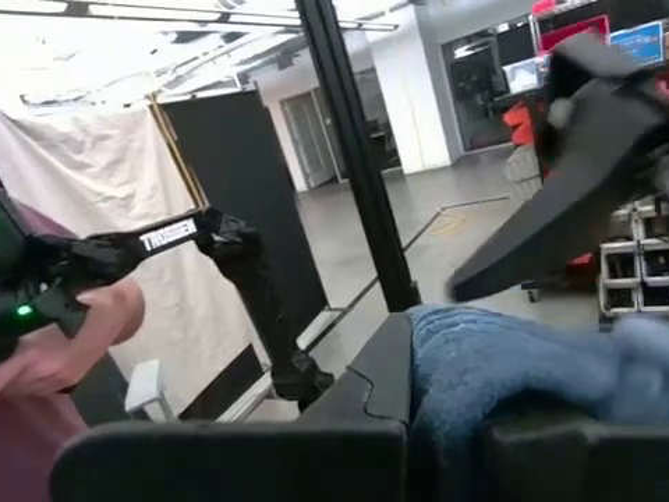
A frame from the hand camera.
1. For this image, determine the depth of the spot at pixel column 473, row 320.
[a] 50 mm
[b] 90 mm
[b]
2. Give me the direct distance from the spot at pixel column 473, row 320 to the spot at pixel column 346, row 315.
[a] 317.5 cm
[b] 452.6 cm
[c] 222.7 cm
[a]
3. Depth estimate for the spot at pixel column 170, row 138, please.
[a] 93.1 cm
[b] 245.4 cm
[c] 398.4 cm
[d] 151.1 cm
[b]
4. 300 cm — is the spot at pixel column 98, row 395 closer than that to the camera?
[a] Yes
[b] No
[a]
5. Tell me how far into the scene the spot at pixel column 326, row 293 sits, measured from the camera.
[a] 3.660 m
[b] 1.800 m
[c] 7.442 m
[a]
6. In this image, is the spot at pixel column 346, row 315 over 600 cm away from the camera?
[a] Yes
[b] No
[b]
